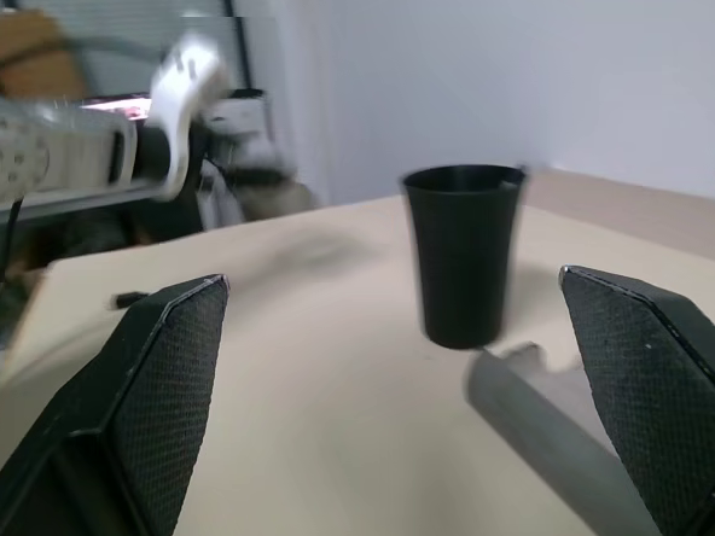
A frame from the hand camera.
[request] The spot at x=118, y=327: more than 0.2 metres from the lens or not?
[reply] no
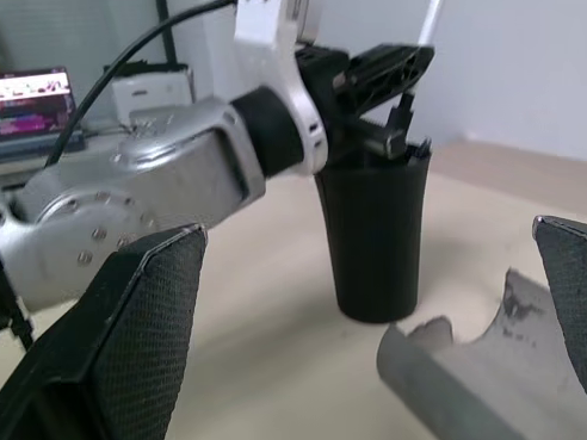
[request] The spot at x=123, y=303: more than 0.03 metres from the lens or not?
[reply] yes
